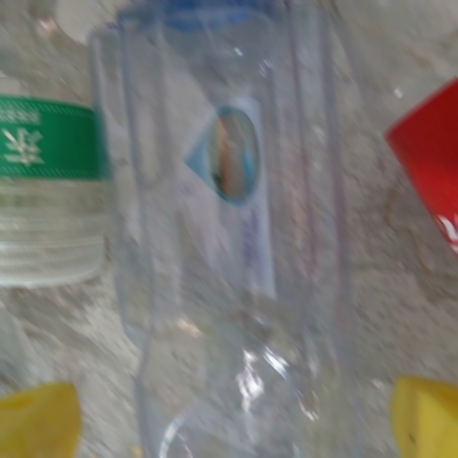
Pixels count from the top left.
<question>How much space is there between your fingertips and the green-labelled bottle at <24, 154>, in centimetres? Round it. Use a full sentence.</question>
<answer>Measured from the fingertips, the green-labelled bottle at <24, 154> is 8 centimeters away.</answer>
